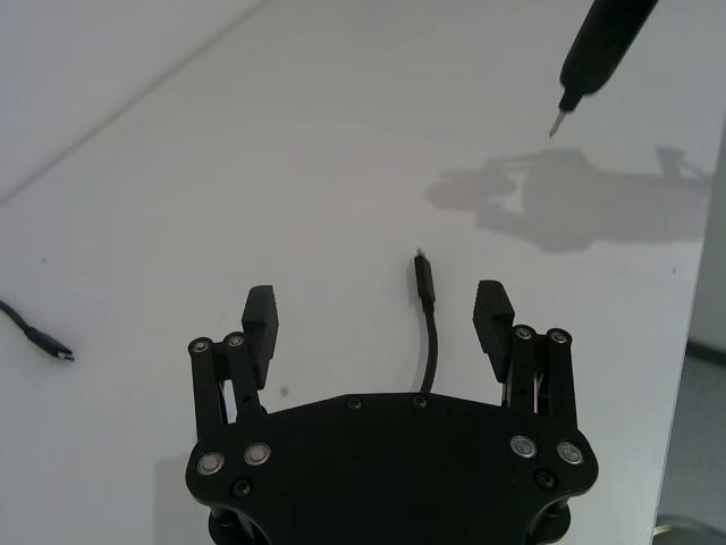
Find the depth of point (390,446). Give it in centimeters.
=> 10.8 cm
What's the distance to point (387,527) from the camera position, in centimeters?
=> 9.2 cm
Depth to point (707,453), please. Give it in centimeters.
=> 101.6 cm
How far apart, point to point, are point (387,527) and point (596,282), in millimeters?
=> 230 mm
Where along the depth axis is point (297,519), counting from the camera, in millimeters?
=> 94 mm
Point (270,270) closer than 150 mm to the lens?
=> No
